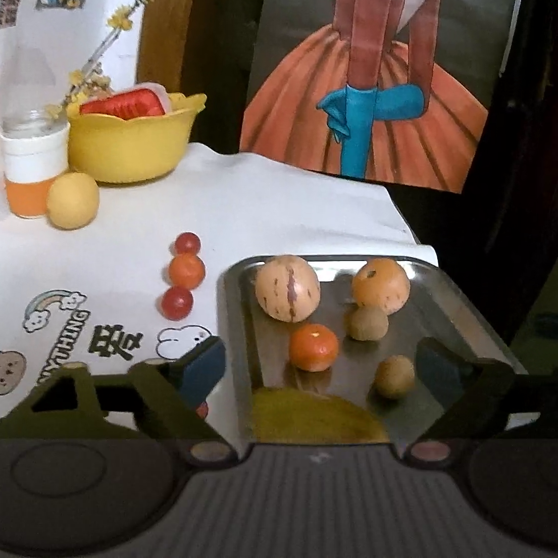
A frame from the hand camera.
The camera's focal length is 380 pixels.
**Question:** With pixel columns counted from the left edge, is the centre column minus the orange-tan fruit located at <379, 285>'s column negative or positive?
1) negative
2) positive
**Answer:** 1

**Question:** To line the tangerine located at <314, 346> up horizontally with the yellow round fruit located at <72, 200> in the image, which way should it not slide, right or left?
1) right
2) left
**Answer:** 1

**Question:** If a tool sweeps the yellow round fruit located at <72, 200> rightward in the camera image, does the yellow round fruit located at <72, 200> get closer to the striped pale melon?
1) yes
2) no
**Answer:** 1

